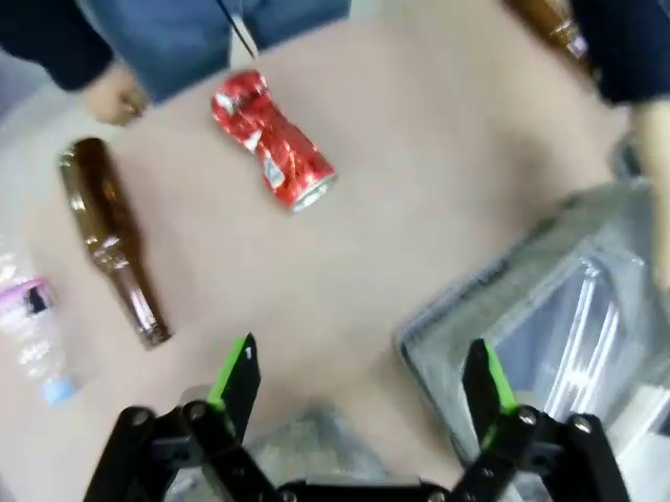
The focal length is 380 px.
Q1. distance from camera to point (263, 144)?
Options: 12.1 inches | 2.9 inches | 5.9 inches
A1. 12.1 inches

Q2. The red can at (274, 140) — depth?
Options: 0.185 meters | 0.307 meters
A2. 0.307 meters

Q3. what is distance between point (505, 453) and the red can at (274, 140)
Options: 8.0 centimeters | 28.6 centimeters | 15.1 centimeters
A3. 28.6 centimeters

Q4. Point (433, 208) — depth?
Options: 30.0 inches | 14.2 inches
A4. 14.2 inches

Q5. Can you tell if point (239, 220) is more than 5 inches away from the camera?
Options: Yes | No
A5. Yes

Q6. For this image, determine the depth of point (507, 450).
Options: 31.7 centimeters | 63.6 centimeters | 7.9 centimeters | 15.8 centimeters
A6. 7.9 centimeters

